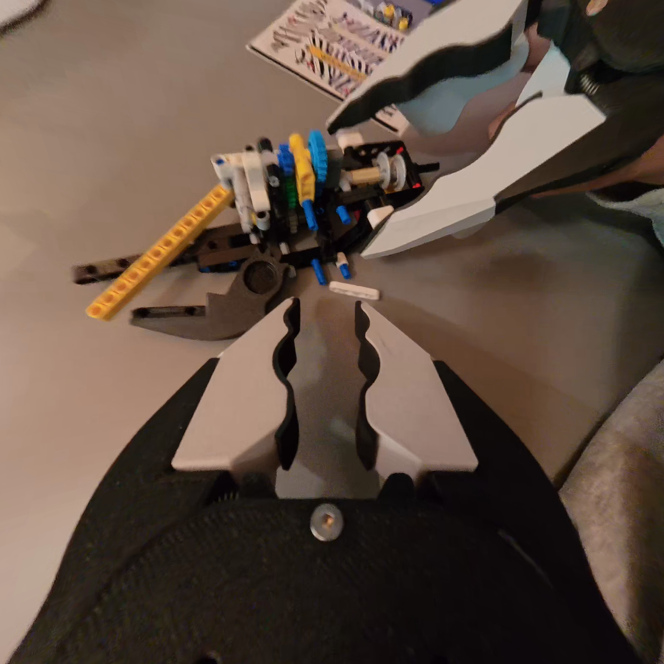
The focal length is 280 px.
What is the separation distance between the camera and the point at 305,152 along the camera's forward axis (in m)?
0.14

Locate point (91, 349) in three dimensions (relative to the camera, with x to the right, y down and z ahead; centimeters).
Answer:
(-13.4, 1.0, 15.5)

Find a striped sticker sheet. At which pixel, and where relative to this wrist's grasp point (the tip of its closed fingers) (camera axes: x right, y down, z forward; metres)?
[323,46], offset (-0.007, -0.226, 0.083)

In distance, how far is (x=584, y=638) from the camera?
1.53 inches

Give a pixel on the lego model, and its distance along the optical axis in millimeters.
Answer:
(305, 194), 142 millimeters

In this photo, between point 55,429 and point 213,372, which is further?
point 55,429

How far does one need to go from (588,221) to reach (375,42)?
0.760 feet

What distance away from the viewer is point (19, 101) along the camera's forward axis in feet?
0.63

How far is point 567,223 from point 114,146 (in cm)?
33.0

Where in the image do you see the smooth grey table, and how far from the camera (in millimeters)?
[108, 126], 194 millimeters

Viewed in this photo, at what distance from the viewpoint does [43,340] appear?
0.504 ft

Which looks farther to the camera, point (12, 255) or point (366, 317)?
point (12, 255)

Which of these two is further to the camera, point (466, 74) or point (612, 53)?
point (466, 74)

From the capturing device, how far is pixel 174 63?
21.5cm

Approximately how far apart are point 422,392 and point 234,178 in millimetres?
138

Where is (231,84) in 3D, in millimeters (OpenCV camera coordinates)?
(-78, -191, 215)

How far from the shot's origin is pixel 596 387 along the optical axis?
17.6cm

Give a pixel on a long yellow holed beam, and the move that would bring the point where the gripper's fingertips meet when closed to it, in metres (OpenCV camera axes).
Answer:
(162, 248), offset (-0.088, -0.029, -0.008)

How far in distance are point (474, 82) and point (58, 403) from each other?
277 millimetres

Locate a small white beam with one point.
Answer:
(353, 289)

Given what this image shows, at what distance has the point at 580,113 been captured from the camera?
10.3 cm

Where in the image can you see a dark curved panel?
(230, 305)

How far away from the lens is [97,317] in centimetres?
13.5
